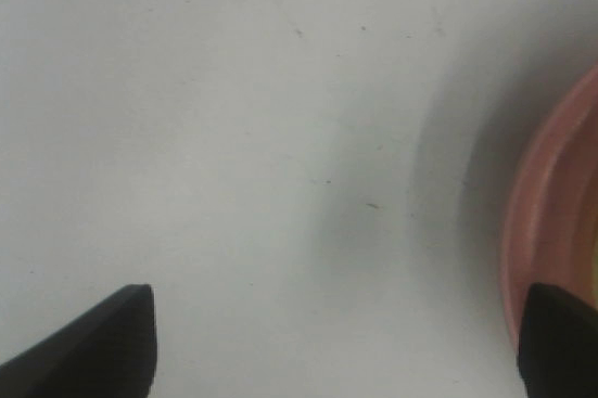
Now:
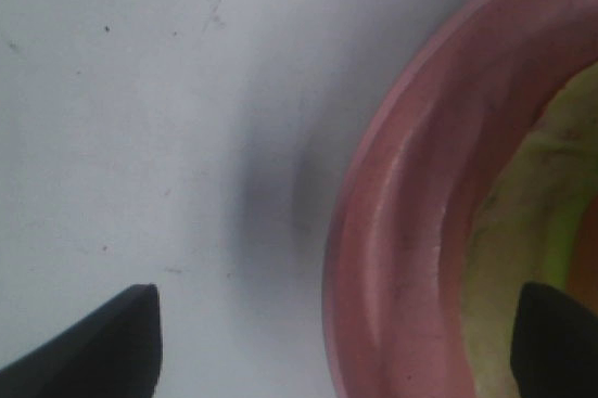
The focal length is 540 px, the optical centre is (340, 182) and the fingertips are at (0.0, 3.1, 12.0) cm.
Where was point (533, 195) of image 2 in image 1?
out of view
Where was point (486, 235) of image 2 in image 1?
out of view
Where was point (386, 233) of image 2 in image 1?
[542, 209]
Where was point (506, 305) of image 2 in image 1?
out of view
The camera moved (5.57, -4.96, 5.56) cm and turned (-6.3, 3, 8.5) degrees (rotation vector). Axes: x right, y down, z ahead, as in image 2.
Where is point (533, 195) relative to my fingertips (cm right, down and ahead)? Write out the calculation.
In image 1: out of view, so can't triangulate
Depth by eye: about 16.1 cm
Right of the camera = (x - centre x) * depth / focal length = (533 - 340) * 16.1 / 540 = 5.8 cm
Down from the camera = (y - centre y) * depth / focal length = (195 - 182) * 16.1 / 540 = 0.4 cm
From the fingertips = (right, down, depth) - fingertips = (5.8, 0.4, 16.1) - (0.0, 3.1, 12.0) = (5.8, -2.7, 4.1) cm
If I closed now, would that point be between the fingertips? no
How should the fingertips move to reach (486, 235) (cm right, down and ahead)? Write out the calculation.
In image 1: out of view, so can't triangulate
Depth by eye: about 16.7 cm
Right of the camera = (x - centre x) * depth / focal length = (486 - 340) * 16.7 / 540 = 4.5 cm
Down from the camera = (y - centre y) * depth / focal length = (235 - 182) * 16.7 / 540 = 1.6 cm
From the fingertips = (right, down, depth) - fingertips = (4.5, 1.6, 16.7) - (0.0, 3.1, 12.0) = (4.5, -1.5, 4.7) cm
If I closed now, would that point be between the fingertips? no
